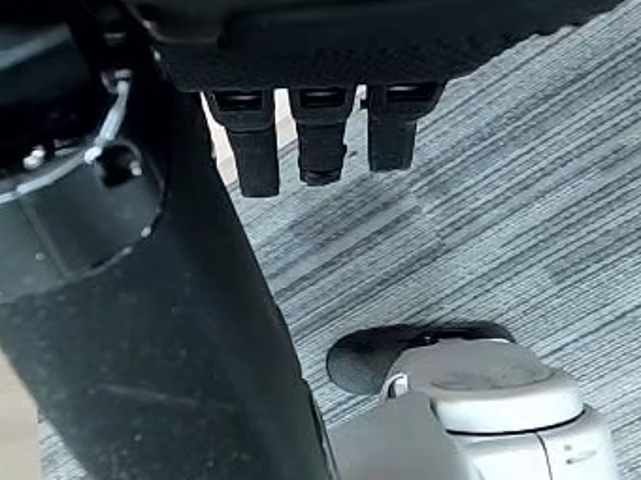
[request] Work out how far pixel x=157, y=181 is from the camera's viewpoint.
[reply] 7 cm.
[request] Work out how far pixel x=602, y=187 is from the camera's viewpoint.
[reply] 59 cm.
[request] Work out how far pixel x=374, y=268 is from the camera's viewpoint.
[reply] 63 cm.
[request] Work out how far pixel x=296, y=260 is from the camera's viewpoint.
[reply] 65 cm.
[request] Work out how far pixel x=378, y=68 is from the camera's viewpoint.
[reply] 7 cm.
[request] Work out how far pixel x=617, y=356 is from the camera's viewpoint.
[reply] 57 cm.
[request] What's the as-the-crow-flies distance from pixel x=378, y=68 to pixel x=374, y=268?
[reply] 56 cm.
